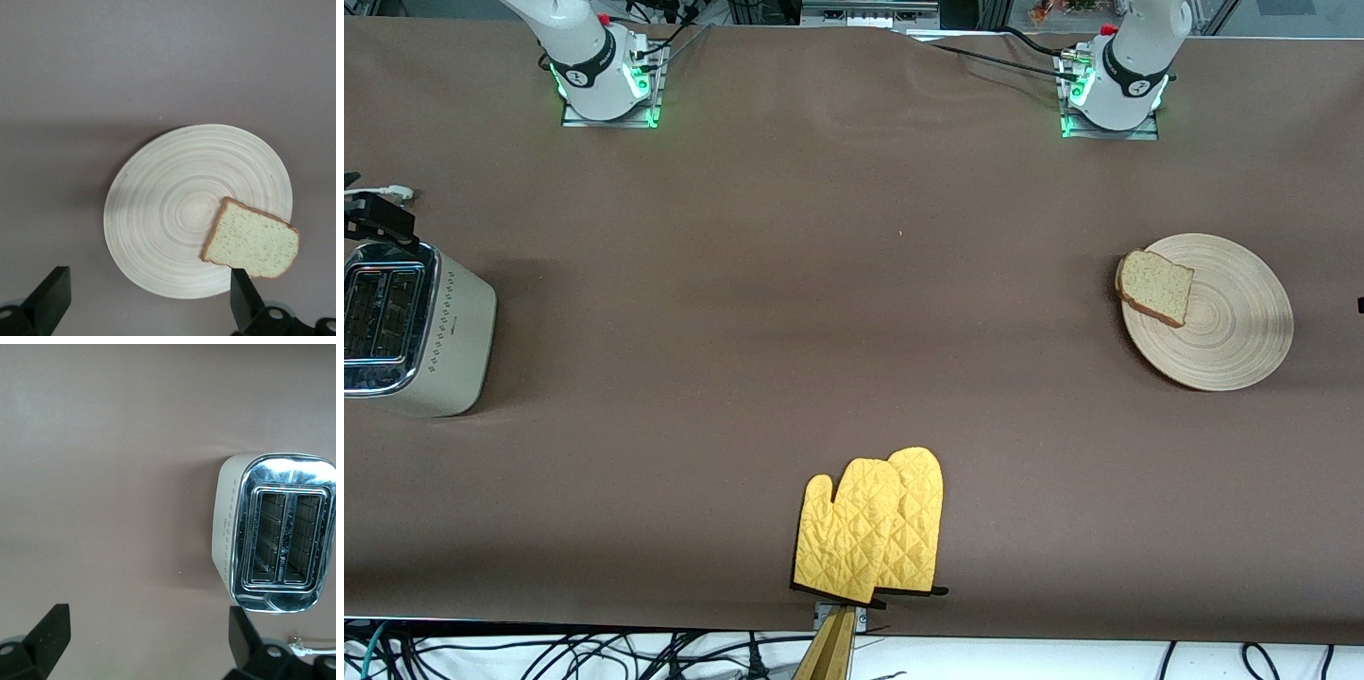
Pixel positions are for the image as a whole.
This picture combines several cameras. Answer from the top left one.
The plate at column 181, row 217 lies to the gripper's right.
Along the tool axis, the plate at column 181, row 217 sits beyond the tool tip by 27.8 centimetres.
